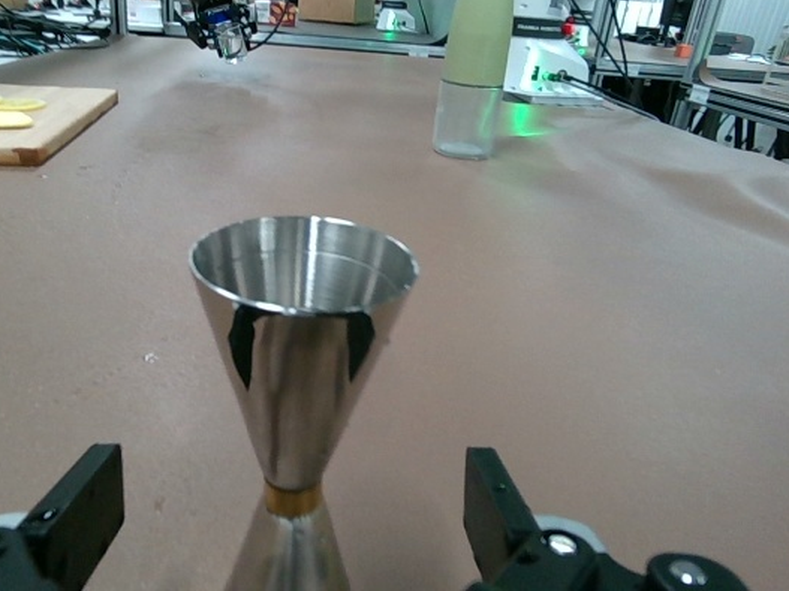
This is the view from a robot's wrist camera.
Q: camera to the jigger @ (303,292) distance pls
A: 13.7cm
Q: Could you work out how far sideways the hand has to go to line up with the jigger @ (303,292)?
A: right: 0.3cm
Q: State the up/down offset of the jigger @ (303,292) from the gripper's pointing line in the gripper's own frame.
A: up: 5.2cm
